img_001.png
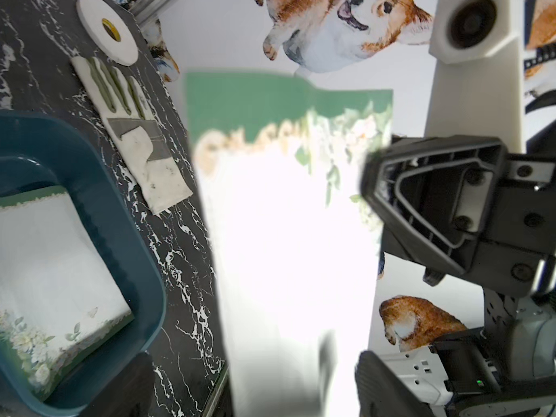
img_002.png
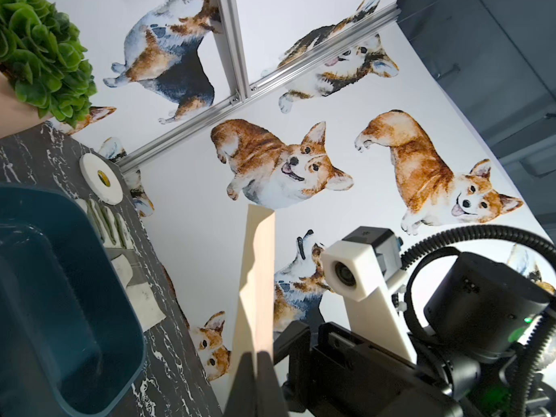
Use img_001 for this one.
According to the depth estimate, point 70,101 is 365 millimeters from the camera.
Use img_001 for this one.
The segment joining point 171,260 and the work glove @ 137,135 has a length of 214 millimeters.
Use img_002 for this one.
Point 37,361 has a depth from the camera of 205 millimeters.
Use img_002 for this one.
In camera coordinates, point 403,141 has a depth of 809 millimeters.
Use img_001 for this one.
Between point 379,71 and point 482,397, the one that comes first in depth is point 482,397.
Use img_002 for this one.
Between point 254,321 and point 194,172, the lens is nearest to point 254,321.
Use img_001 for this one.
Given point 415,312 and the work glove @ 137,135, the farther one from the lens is point 415,312.
